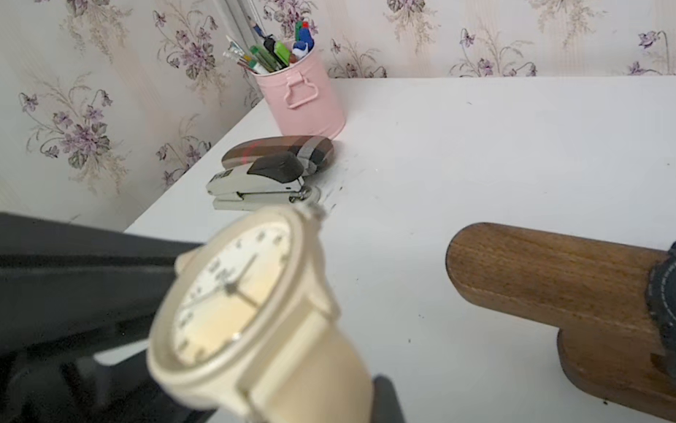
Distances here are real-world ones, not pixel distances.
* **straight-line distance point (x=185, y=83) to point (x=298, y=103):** 10.9 inches
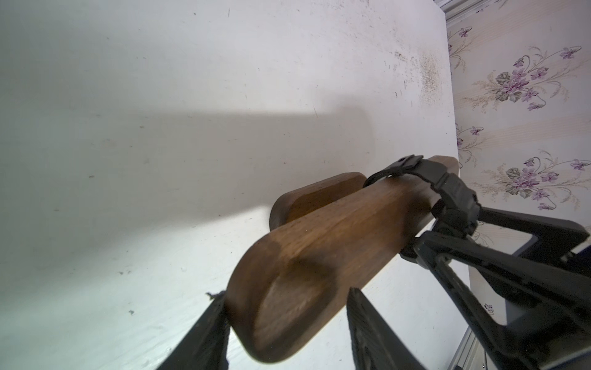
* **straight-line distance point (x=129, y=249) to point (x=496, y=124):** 28.7 inches
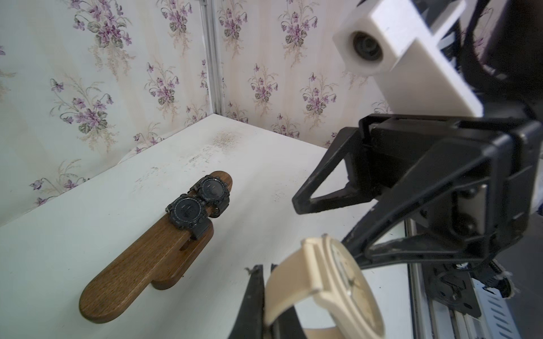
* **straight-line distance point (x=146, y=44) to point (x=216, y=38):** 10.2 inches
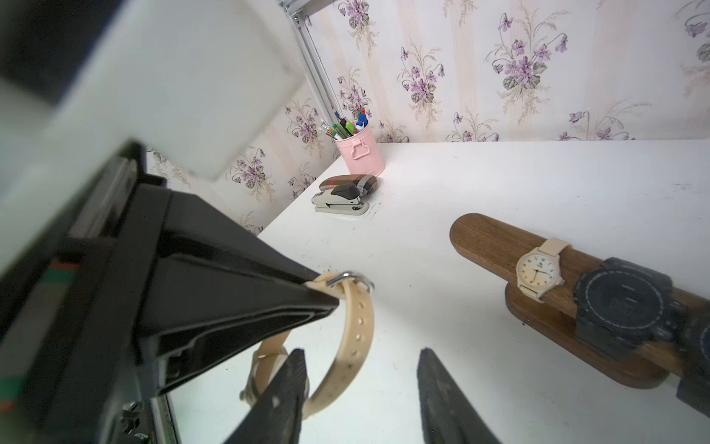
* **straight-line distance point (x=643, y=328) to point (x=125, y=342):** 10.5 inches
